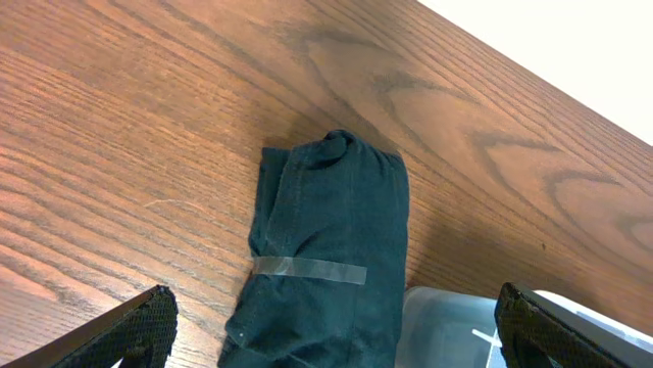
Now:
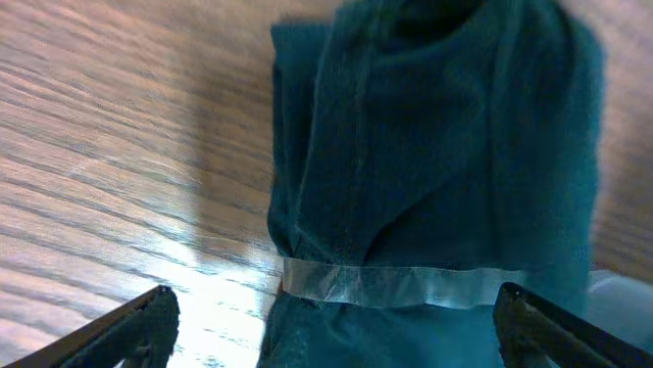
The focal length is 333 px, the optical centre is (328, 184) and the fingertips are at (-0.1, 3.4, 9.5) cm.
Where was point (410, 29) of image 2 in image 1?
[320, 161]
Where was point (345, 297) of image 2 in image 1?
[284, 272]
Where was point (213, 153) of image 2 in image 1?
[223, 203]
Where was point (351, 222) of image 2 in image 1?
[290, 239]
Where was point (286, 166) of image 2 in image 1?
[261, 212]
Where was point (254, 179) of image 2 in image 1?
[242, 218]
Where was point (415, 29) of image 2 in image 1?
[321, 162]
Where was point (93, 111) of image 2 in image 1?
[166, 176]
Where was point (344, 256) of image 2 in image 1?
[285, 252]
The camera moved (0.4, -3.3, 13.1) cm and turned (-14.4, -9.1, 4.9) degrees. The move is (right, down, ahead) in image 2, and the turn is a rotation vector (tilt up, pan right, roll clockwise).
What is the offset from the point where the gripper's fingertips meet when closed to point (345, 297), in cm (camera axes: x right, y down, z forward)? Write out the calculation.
In image 1: (284, 272)
Lens distortion: small
Corrected for the turn = (284, 272) rotated by (14.4, 9.1, -4.9) degrees = (342, 187)
Disparity in y = 187 - 297 = -110 px
Pixels from centre = 187 - 184 = 3 px
Depth = (focal length * move down - pixels from centre * move ahead) / disparity = (333 * (-3.3) - 3 * 13.1) / (-110) = (-1098.9 - 39.3) / (-110) = -1138.2 / (-110) = 10.3 cm
Right of the camera = (x - centre x) * depth / focal length = (345 - 328) * 10.3 / 333 = 0.5 cm
Down from the camera = (y - centre y) * depth / focal length = (297 - 184) * 10.3 / 333 = 3.5 cm
From the fingertips = (right, down, depth) - fingertips = (0.5, 3.5, 10.3) - (-0.1, 3.4, 9.5) = (0.6, 0.1, 0.8) cm
Would the fingertips close on that exact spot? maybe
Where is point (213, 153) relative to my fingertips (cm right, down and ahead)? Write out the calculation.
In image 1: (223, 203)
Lens distortion: small
Corrected for the turn = (223, 203) rotated by (14.4, 9.1, -4.9) degrees = (276, 126)
Disparity in x = 276 - 213 = 63 px
Pixels from centre = 276 - 328 = -52 px
Depth = (focal length * move right - pixels from centre * move ahead) / disparity = (333 * 0.4 - (-52) * 13.1) / 63 = (133.2 - (-681.2)) / 63 = 814.4 / 63 = 12.9 cm
Right of the camera = (x - centre x) * depth / focal length = (213 - 328) * 12.9 / 333 = -4.5 cm
Down from the camera = (y - centre y) * depth / focal length = (153 - 184) * 12.9 / 333 = -1.2 cm
From the fingertips = (right, down, depth) - fingertips = (-4.5, -1.2, 12.9) - (-0.1, 3.4, 9.5) = (-4.4, -4.6, 3.4) cm
Would the fingertips close on that exact spot? no
